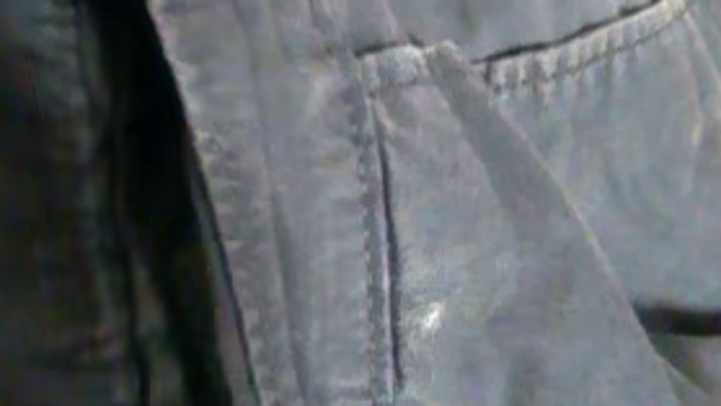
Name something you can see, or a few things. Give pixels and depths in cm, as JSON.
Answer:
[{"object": "wide navy-blue denim shorts", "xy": [450, 200], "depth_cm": 12.6}]

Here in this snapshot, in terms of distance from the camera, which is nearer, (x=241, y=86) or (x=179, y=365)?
(x=241, y=86)

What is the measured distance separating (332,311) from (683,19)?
14.3 centimetres

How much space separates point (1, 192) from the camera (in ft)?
0.381

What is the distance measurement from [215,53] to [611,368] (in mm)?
84

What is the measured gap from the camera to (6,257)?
0.376 ft

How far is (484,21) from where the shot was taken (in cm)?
16.7

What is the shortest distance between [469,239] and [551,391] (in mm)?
29

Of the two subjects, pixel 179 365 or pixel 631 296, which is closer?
pixel 179 365

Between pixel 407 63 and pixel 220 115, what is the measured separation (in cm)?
3.4

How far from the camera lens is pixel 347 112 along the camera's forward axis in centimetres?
11.3

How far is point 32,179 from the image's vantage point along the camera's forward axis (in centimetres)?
11.8

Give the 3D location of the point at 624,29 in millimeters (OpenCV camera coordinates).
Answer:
(54, -37, 191)

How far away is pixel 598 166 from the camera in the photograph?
7.21 inches

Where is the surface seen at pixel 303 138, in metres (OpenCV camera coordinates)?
(-0.008, -0.008, 0.108)

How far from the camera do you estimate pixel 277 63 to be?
0.106 meters

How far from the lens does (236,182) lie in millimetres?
101

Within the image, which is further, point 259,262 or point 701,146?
point 701,146
